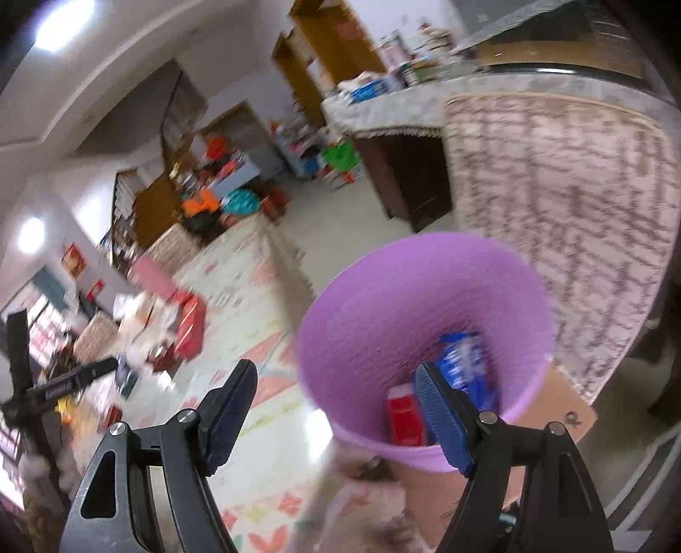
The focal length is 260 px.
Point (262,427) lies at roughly 0.20 m from the camera.
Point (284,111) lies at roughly 3.87 m from the camera.
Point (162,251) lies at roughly 0.99 m from the camera.
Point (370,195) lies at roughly 2.35 m from the camera.
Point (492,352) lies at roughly 0.28 m from the camera.
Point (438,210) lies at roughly 1.57 m from the camera.
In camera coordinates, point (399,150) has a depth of 1.27 m.
